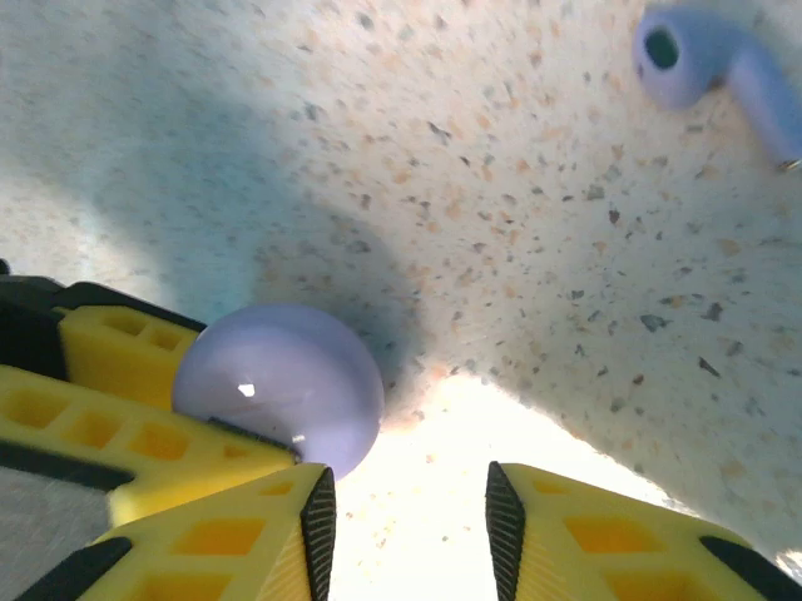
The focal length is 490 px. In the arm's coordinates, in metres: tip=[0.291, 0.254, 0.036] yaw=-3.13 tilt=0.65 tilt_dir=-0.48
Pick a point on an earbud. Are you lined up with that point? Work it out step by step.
Earbud: pixel (689, 50)
Where the gripper would land if it went straight down: (479, 431)
Gap right in the picture ≈ 0.041 m
Gap up in the picture ≈ 0.074 m
Picture right, in the arm's axes = (cos(yaw), sin(yaw)) = (cos(-3.13), sin(-3.13)) = (-1.000, -0.012)
Picture up, in the arm's axes = (-sin(yaw), cos(yaw)) = (0.012, -1.000)
Move = gap right * picture right + gap up * picture up = 0.041 * (-1.000, -0.012) + 0.074 * (0.012, -1.000) = (-0.040, -0.074) m
Target = tip + move = (0.291, 0.254) + (-0.040, -0.074) = (0.251, 0.180) m
Length of the move = sqrt((-0.040)^2 + (-0.074)^2) = 0.084 m
Lined up (within 0.02 m)? 0.084 >= 0.02, so no
